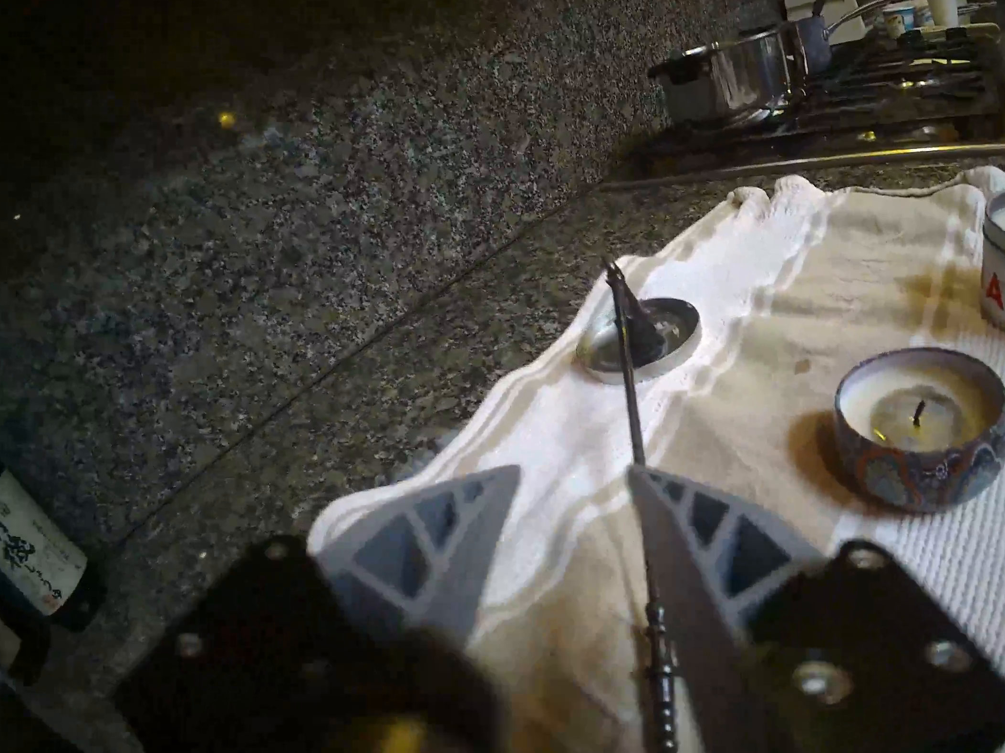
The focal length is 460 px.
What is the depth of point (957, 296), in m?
0.23
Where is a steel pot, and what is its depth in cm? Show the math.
Pixel: (719, 82)
Edge pixels: (664, 97), (790, 63)
Size in pixels = sqrt((790 - 664)^2 + (97 - 63)^2) = 131 px
True size: about 16.9 cm
Depth = focal length * true size / size in pixels = 460 * 16.9 / 131 = 59.3 cm
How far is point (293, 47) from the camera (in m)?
0.40
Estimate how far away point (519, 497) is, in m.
0.23
